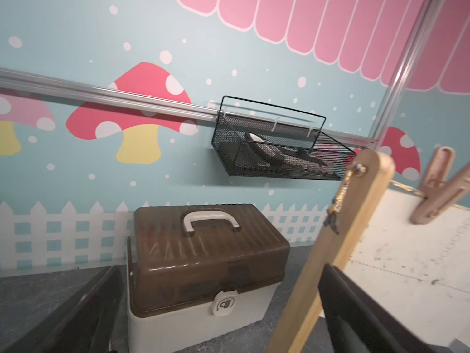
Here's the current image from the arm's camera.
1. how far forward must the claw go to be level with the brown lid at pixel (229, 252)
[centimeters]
21.5 centimeters
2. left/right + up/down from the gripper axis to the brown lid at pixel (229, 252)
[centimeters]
2.0 centimeters right / 23.4 centimeters down
